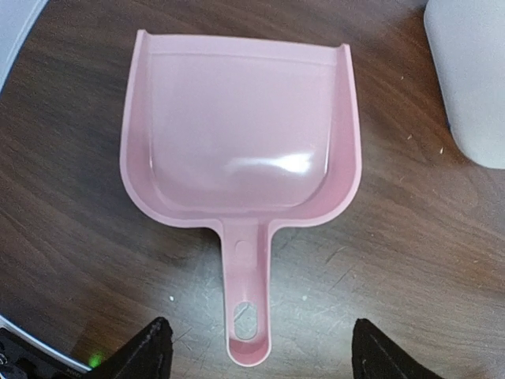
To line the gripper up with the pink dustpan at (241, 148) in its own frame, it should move 14 mm left and 47 mm up.
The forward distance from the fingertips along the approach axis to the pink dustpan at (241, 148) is 102 mm.
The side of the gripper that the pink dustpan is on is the left.
